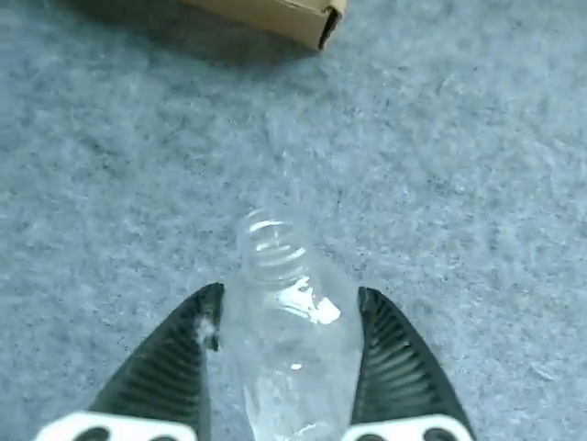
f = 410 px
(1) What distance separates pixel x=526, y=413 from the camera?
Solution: I'd say 0.22 metres.
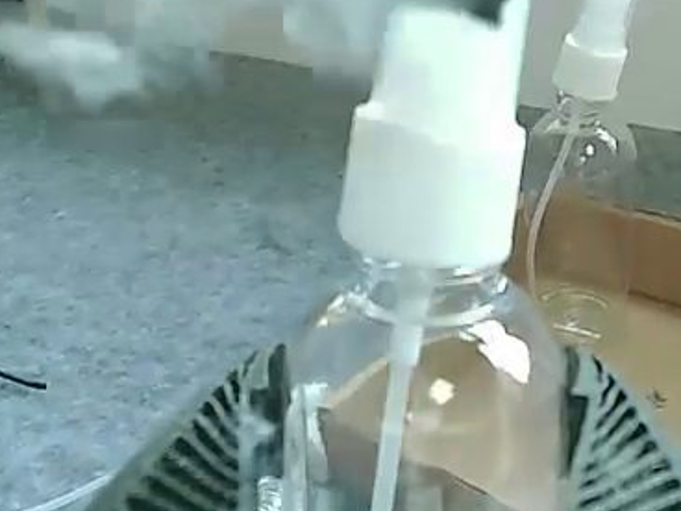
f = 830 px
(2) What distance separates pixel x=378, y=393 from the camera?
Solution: I'd say 0.11 metres.
